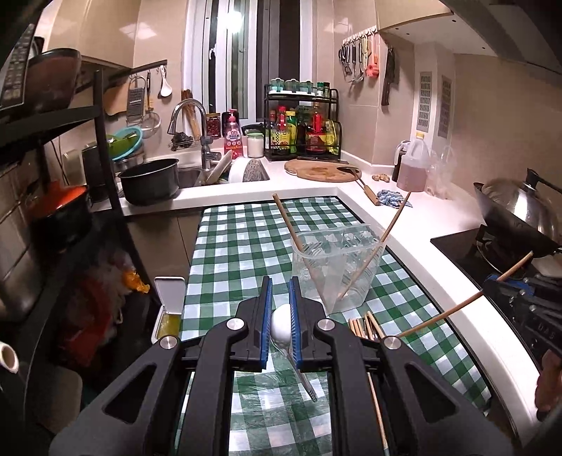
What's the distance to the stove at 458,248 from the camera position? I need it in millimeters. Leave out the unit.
425
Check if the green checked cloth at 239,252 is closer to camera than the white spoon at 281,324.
no
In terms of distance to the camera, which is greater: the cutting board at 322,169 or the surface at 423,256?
cutting board at 322,169
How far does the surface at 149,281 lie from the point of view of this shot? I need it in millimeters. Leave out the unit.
792
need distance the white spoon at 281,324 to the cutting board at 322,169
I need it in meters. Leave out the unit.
0.868
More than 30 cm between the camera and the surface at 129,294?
yes
